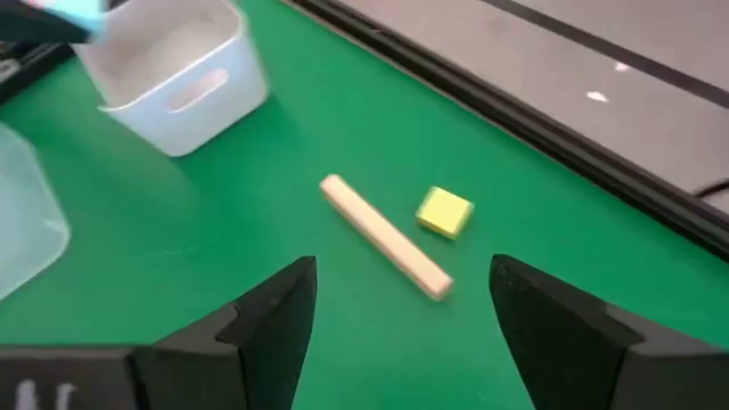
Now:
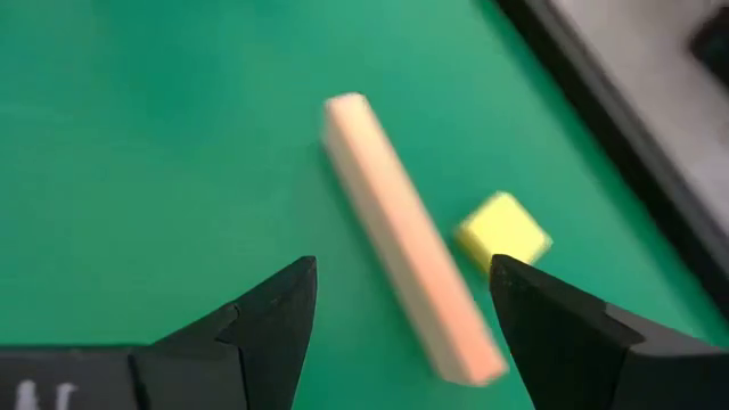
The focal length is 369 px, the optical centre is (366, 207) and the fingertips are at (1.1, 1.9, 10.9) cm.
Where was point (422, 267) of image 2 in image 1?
[390, 245]
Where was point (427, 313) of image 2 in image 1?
[404, 268]
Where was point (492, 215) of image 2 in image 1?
[430, 203]
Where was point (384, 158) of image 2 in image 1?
[353, 200]
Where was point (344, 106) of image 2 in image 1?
[326, 183]
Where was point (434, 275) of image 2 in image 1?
[401, 249]
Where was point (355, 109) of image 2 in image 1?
[332, 182]
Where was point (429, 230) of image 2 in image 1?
[394, 229]
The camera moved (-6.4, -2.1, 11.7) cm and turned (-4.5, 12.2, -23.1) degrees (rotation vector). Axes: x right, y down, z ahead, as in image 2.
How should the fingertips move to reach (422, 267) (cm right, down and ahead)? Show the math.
In image 1: (390, 245)
Lens distortion: small
With the camera's turn undone = (390, 245) rotated by (4.5, -12.2, 23.1) degrees = (302, 207)
Disparity in x = 302 − 422 = -120 px
Pixels from centre = 302 − 366 = -64 px
Depth = (focal length × move right − pixels from centre × move ahead) / disparity = (369 × (-6.4) − (-64) × 11.7) / (-120) = (-2361.6 − (-748.8)) / (-120) = -1612.8 / (-120) = 13.4 cm
Right of the camera = (x − centre x) × depth / focal length = (422 − 366) × 13.4 / 369 = 2.0 cm
Down from the camera = (y − centre y) × depth / focal length = (267 − 207) × 13.4 / 369 = 2.2 cm
Offset = (right, down, depth) − fingertips = (2.0, 2.2, 13.4) − (1.1, 1.9, 10.9) = (0.9, 0.3, 2.5) cm
Would closing now pinch that exact spot? no
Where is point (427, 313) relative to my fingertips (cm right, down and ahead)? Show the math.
In image 1: (404, 268)
Lens distortion: small
With the camera's turn undone = (404, 268) rotated by (4.5, -12.2, 23.1) degrees = (306, 234)
Disparity in x = 306 − 427 = -121 px
Pixels from centre = 306 − 366 = -60 px
Depth = (focal length × move right − pixels from centre × move ahead) / disparity = (369 × (-6.4) − (-60) × 11.7) / (-121) = (-2361.6 − (-702)) / (-121) = -1659.6 / (-121) = 13.7 cm
Right of the camera = (x − centre x) × depth / focal length = (427 − 366) × 13.7 / 369 = 2.3 cm
Down from the camera = (y − centre y) × depth / focal length = (313 − 207) × 13.7 / 369 = 3.9 cm
Offset = (right, down, depth) − fingertips = (2.3, 3.9, 13.7) − (1.1, 1.9, 10.9) = (1.2, 2.0, 2.8) cm
Would closing now pinch that exact spot? no
